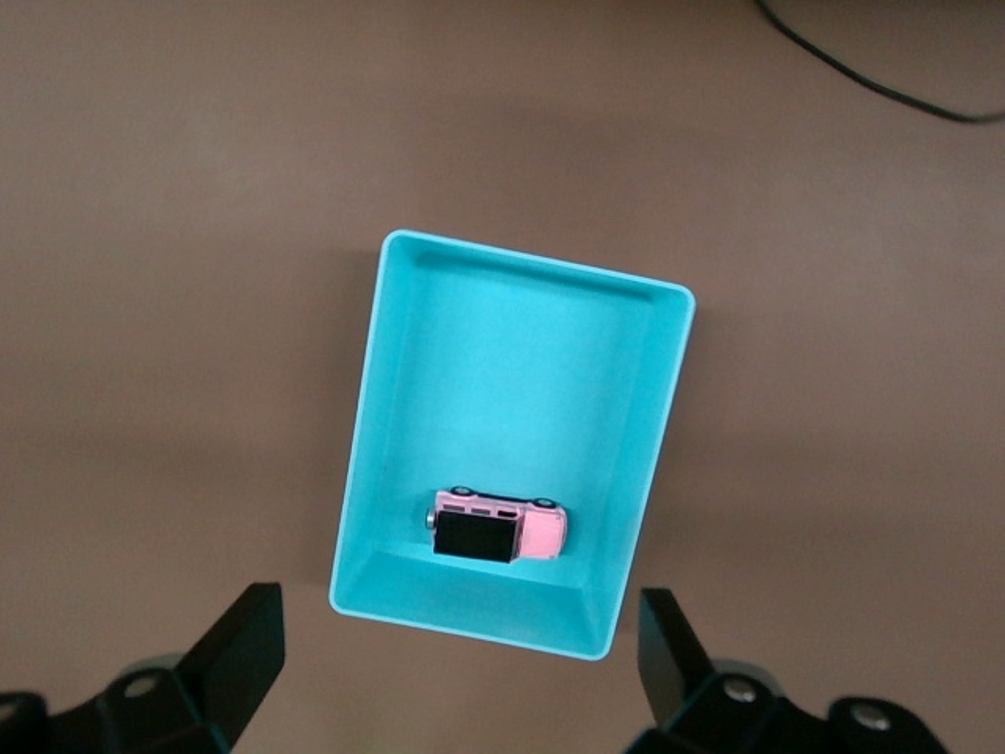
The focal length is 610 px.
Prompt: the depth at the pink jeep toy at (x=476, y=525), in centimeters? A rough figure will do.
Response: Approximately 53 cm.

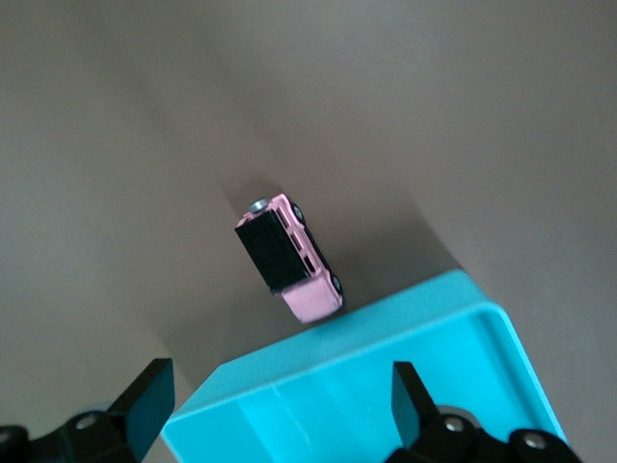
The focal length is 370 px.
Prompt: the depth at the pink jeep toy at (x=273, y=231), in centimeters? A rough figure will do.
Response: Approximately 33 cm.

